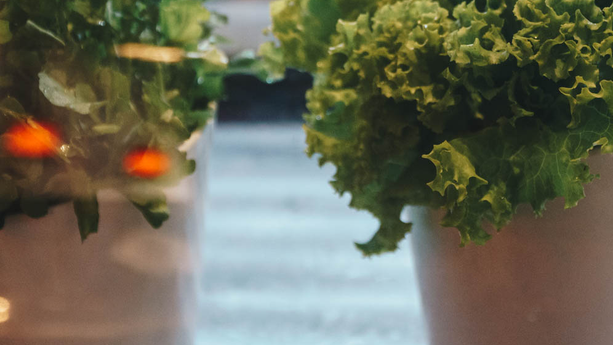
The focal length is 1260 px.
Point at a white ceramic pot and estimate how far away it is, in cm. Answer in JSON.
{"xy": [573, 302], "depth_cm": 54.6}
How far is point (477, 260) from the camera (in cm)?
55.4
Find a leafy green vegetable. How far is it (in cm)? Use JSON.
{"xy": [522, 54], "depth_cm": 50.4}
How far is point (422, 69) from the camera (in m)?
0.527
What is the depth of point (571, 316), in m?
0.548
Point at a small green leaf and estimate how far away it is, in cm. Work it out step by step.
Position in the image: (64, 95)
Edge pixels: (39, 81), (91, 109)
Size in pixels = √((91 − 39)² + (109 − 81)²) = 59 px
True size ≈ 2.5 cm
Depth = focal length × true size / size in pixels = 1260 × 2.5 / 59 = 53.4 cm
